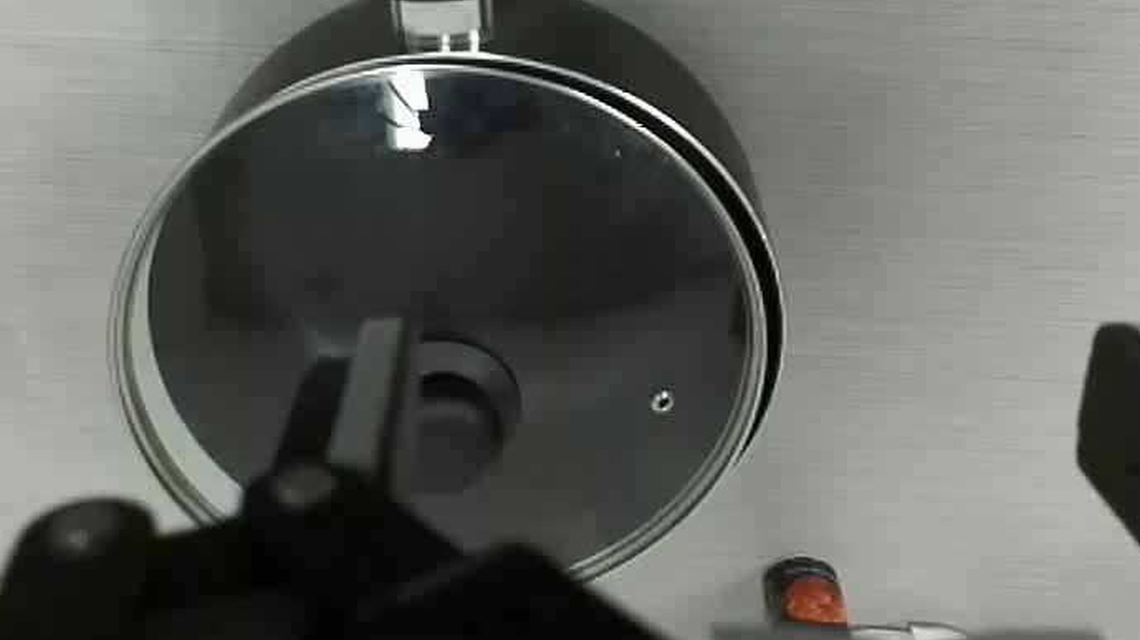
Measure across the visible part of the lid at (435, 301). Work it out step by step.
True span ≈ 23.5 cm
Endpoints: (130, 259), (764, 347)
Span in the image = √((764 − 130)² + (347 − 259)²) = 640 px
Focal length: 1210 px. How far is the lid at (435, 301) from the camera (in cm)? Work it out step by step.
Depth = focal length × true span / span in the image = 1210 × 23.5 / 640 = 44.4 cm
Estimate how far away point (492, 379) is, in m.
0.425
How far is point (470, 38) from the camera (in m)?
0.423
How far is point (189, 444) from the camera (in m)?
0.490
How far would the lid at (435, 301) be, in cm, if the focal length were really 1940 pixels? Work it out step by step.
Depth = focal length × true span / span in the image = 1940 × 23.5 / 640 = 71.2 cm
